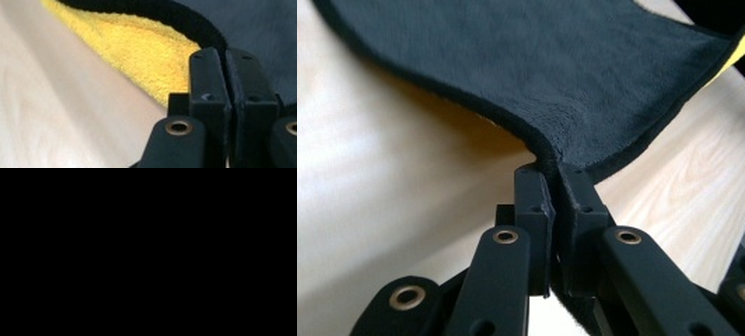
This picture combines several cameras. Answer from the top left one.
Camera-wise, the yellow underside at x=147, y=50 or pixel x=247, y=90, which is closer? Pixel x=247, y=90
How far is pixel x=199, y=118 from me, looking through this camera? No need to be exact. About 8 cm
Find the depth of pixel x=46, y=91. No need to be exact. About 24 cm
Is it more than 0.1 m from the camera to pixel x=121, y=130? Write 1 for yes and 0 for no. 1
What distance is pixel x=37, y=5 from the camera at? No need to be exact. About 31 cm
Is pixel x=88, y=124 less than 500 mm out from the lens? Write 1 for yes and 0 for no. 1
